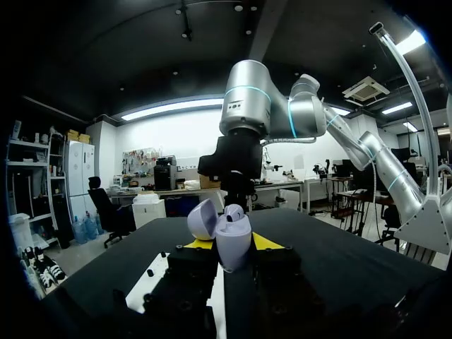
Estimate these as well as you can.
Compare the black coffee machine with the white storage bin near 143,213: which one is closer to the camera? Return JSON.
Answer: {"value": "white storage bin"}
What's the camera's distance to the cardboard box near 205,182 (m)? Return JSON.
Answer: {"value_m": 2.466}
